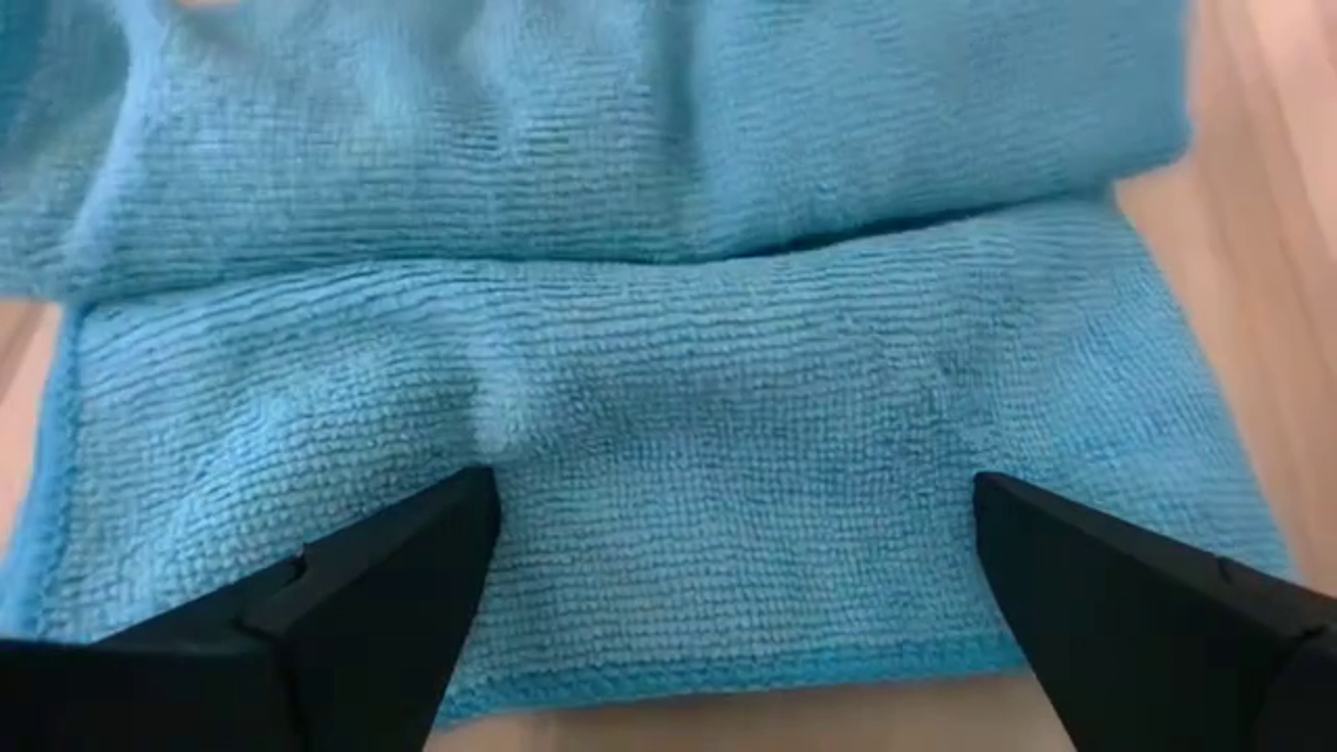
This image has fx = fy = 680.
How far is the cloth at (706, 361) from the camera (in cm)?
10.9
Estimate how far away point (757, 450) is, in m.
0.11
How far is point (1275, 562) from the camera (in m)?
0.10
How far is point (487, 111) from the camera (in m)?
0.11
